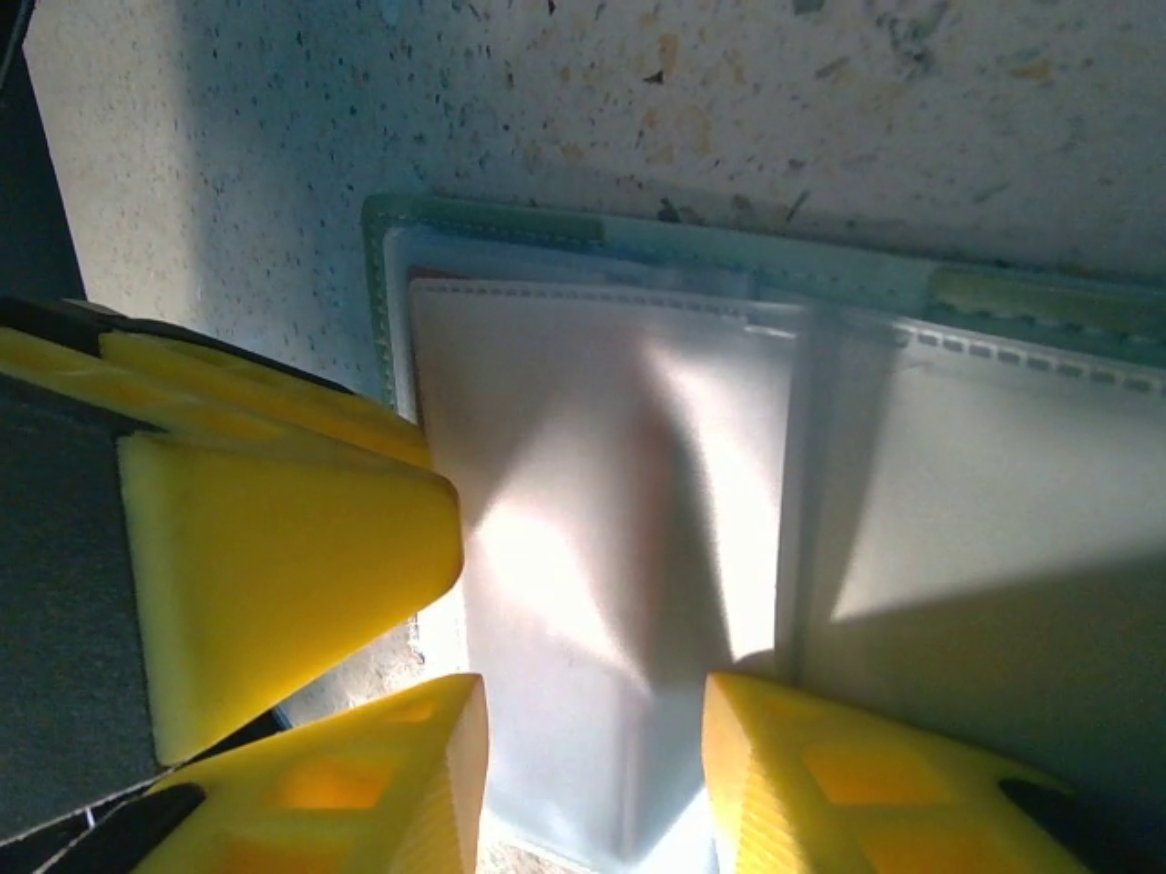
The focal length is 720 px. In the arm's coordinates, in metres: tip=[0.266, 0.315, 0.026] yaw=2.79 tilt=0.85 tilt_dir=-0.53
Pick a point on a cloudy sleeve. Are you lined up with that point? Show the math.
Cloudy sleeve: at (602, 547)
Going straight down, the gripper lands at: (653, 674)
Error right in the image ≈ -0.009 m
Error up in the image ≈ 0.017 m
Image right, in the arm's axes = (cos(yaw), sin(yaw)) = (cos(2.79), sin(2.79)) = (-0.939, 0.344)
Image up, in the arm's axes = (-sin(yaw), cos(yaw)) = (-0.344, -0.939)
Move = error right × image right + error up × image up = -0.009 × (-0.939, 0.344) + 0.017 × (-0.344, -0.939) = (0.003, -0.019) m
Goal = tip + move = (0.266, 0.315) + (0.003, -0.019) = (0.269, 0.296) m
Distance to move = √(0.003² + (-0.019)²) = 0.019 m
Lined up (within 0.02 m)? 0.019 < 0.02, so yes
